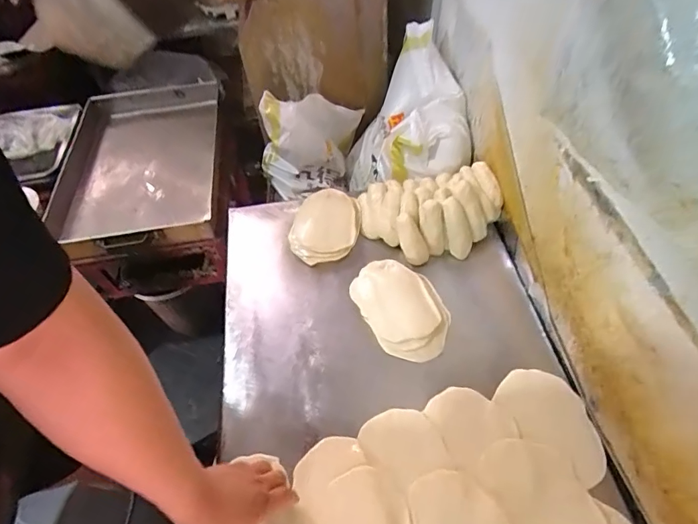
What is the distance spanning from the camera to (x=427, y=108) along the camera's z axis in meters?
1.057

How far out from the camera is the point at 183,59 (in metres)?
1.596

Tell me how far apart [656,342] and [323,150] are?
0.927 metres

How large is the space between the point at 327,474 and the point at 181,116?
1106 millimetres

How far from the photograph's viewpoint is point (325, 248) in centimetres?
93.1

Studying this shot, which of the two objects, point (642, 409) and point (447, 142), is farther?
point (447, 142)

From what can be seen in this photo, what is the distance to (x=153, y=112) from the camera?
1.352m

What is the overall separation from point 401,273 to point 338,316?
0.514ft

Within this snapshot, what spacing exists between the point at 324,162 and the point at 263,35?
0.359 metres

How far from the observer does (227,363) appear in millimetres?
831

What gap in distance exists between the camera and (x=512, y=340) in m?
0.828

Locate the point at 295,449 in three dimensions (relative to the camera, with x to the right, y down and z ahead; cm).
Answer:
(-8.6, 30.2, 71.3)

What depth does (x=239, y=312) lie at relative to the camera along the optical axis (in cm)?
90.1

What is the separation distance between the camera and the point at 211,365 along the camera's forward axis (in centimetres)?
135.3

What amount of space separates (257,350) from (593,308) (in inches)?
22.55

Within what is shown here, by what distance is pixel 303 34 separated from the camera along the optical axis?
1099mm

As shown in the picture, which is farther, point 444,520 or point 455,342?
point 455,342

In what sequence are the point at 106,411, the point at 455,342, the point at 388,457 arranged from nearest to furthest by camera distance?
1. the point at 106,411
2. the point at 388,457
3. the point at 455,342

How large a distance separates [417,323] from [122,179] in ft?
2.986

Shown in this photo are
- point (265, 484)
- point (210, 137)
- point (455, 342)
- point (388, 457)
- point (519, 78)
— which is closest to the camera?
point (265, 484)

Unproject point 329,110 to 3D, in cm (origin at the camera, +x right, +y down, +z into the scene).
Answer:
(-5.7, -43.9, 129.0)

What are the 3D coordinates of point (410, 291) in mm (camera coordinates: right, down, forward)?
(121, 57, 873)

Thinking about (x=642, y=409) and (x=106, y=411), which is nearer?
(x=106, y=411)
